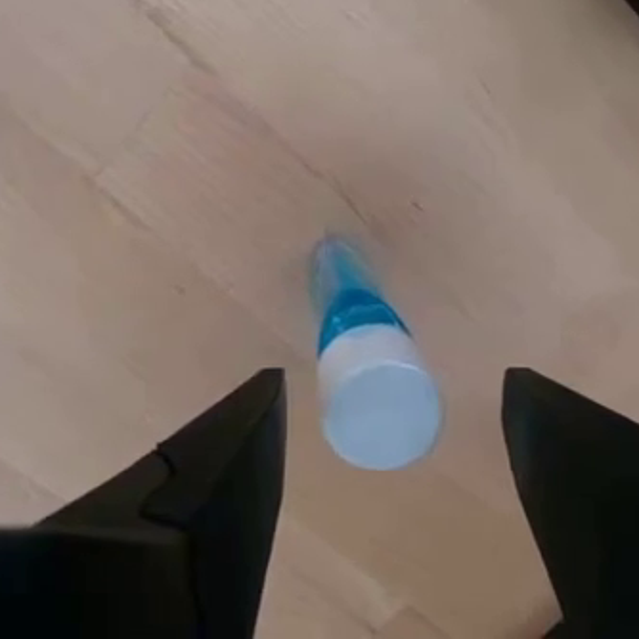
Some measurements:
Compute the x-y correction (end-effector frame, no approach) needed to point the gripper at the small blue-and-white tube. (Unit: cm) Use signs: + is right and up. [-0.6, 0.3]
